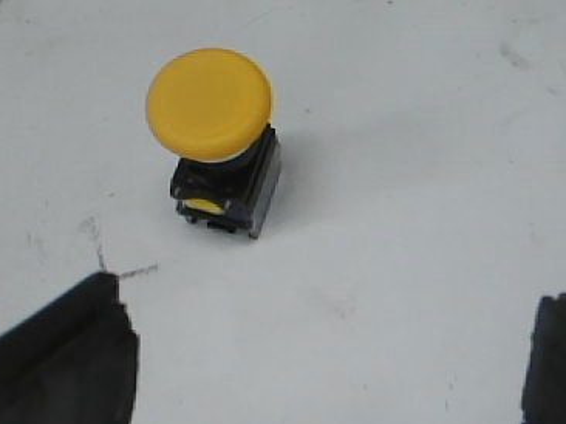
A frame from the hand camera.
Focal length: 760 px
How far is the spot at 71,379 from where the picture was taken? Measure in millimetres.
96 millimetres
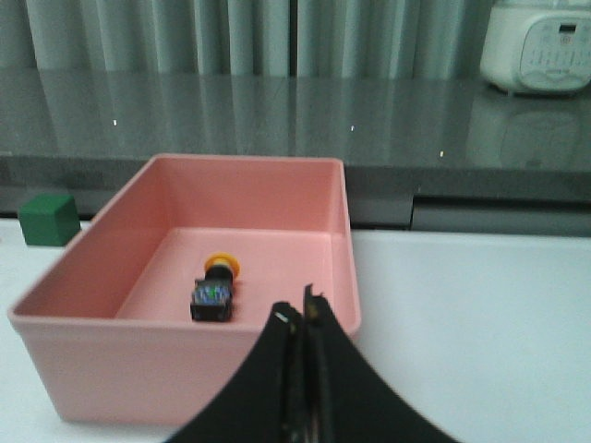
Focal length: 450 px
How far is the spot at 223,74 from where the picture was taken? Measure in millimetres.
1196 millimetres
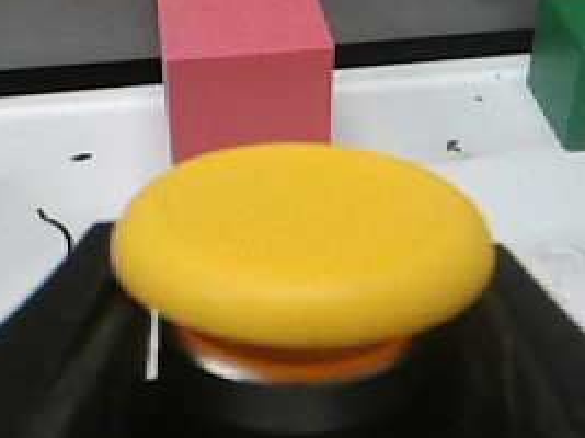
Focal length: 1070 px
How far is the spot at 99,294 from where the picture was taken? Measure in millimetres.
101 millimetres
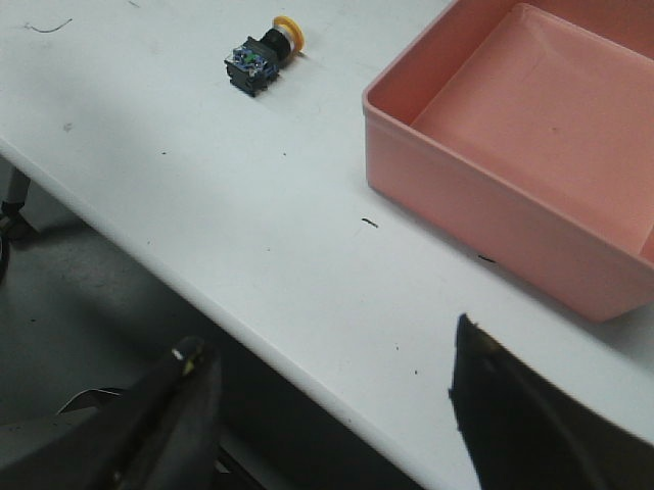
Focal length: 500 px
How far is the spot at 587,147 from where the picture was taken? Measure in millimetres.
454 millimetres
